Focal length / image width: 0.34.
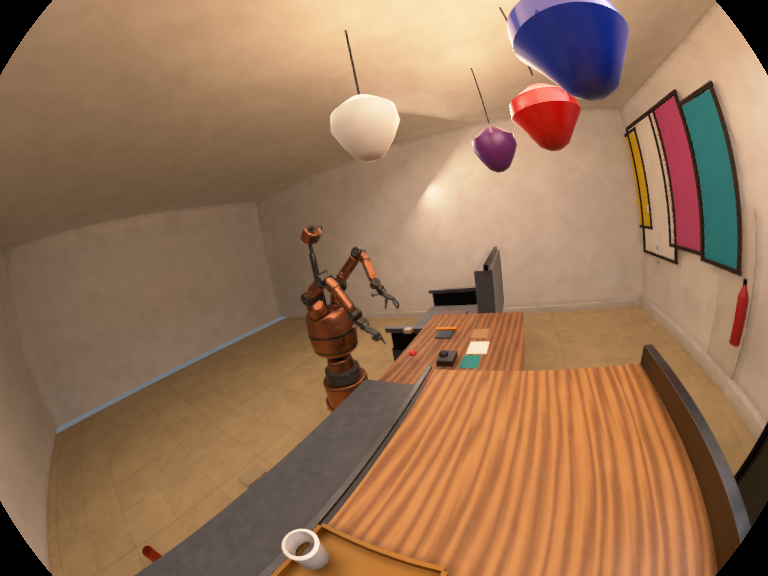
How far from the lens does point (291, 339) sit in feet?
16.046

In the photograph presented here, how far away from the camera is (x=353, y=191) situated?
4.873 m

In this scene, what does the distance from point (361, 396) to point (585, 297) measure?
4.031 meters

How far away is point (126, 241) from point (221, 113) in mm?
3736

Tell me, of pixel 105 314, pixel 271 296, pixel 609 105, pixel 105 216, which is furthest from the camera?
pixel 271 296

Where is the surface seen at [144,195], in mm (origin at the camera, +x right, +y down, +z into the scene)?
(-3890, -1502, 2858)

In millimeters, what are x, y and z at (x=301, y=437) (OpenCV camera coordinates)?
(-764, 1384, 2101)

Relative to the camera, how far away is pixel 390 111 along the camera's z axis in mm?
1174

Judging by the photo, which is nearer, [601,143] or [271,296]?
[601,143]

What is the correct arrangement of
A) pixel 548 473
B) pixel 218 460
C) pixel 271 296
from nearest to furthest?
1. pixel 548 473
2. pixel 218 460
3. pixel 271 296

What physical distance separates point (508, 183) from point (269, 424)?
4.546m

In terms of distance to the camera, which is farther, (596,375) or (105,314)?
(105,314)

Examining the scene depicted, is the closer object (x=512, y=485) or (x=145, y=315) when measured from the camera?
(x=512, y=485)

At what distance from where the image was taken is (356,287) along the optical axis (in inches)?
213.90

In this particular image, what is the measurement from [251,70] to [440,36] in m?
1.544

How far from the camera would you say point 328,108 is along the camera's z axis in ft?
8.171

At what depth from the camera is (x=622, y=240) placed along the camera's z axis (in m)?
2.901

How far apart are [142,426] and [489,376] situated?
410.2cm

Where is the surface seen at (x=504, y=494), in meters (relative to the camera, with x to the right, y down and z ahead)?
(0.332, 0.569, 0.519)

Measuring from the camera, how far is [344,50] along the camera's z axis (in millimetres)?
1498

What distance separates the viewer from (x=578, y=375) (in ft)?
2.978

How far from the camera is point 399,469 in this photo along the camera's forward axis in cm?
71.1

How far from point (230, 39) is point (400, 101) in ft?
6.944
